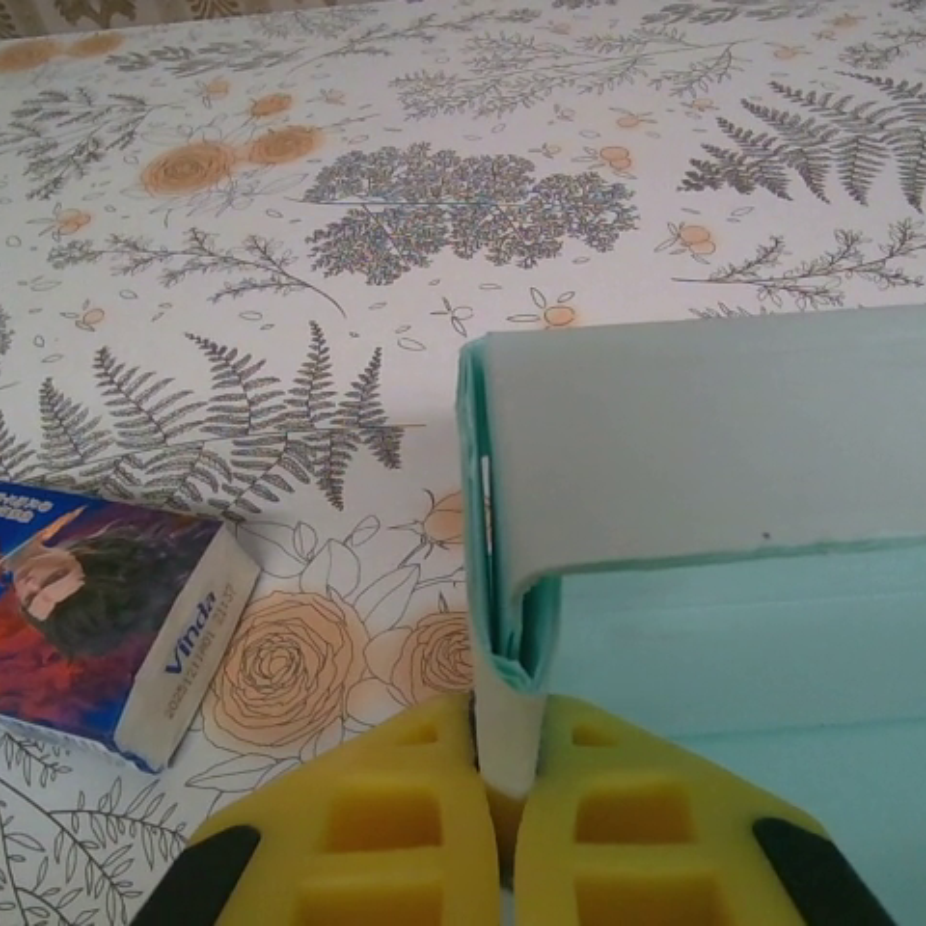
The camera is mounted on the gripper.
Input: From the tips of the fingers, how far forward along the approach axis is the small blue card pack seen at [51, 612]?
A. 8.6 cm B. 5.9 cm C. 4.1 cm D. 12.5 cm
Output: B.
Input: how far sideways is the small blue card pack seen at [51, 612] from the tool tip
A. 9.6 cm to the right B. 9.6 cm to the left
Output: B.
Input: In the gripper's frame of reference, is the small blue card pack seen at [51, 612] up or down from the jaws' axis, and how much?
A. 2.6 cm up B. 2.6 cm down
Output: B.
